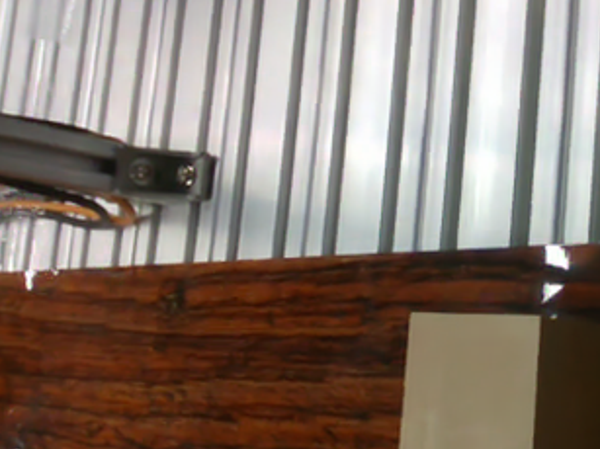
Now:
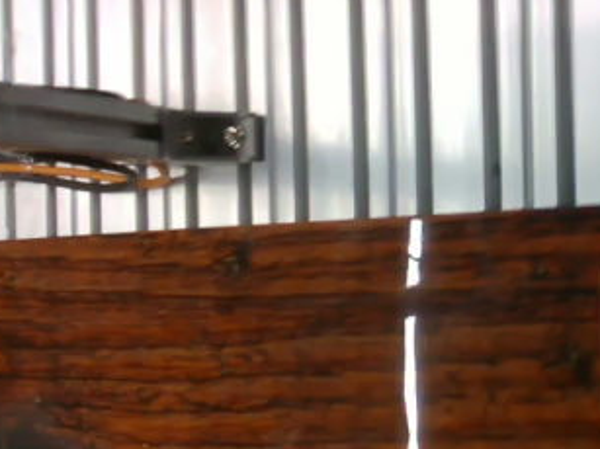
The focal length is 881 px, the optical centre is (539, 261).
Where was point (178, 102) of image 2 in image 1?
[156, 145]
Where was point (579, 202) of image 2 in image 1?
[459, 247]
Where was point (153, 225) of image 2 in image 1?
[122, 261]
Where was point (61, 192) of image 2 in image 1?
[65, 228]
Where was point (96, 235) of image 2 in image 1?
[82, 269]
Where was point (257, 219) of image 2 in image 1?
[197, 257]
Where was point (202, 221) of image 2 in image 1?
[157, 258]
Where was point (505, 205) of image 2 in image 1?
[395, 249]
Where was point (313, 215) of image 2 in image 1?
[240, 255]
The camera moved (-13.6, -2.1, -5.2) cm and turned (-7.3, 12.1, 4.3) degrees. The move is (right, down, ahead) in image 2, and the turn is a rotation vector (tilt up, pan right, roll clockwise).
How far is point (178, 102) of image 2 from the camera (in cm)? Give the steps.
In image 1: (156, 145)
Lens distortion: small
With the camera's turn undone = (156, 145) rotated by (7.3, -12.1, -4.3) degrees = (-120, 46)
Disparity in x = -120 − 178 = -298 px
Pixels from centre = -120 − 539 = -659 px
Depth = (focal length × move right − pixels from centre × move ahead) ÷ disparity = (881 × (-13.6) − (-659) × (-5.2)) ÷ (-298) = (-11981.6 − 3426.8) ÷ (-298) = -15408.4 ÷ (-298) = 51.7 cm
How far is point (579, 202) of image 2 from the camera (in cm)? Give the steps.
In image 1: (459, 247)
Lens distortion: small
With the camera's turn undone = (459, 247) rotated by (7.3, -12.1, -4.3) degrees = (258, 144)
Disparity in x = 258 − 579 = -321 px
Pixels from centre = 258 − 539 = -281 px
Depth = (focal length × move right − pixels from centre × move ahead) ÷ disparity = (881 × (-13.6) − (-281) × (-5.2)) ÷ (-321) = (-11981.6 − 1461.2) ÷ (-321) = -13442.8 ÷ (-321) = 41.9 cm
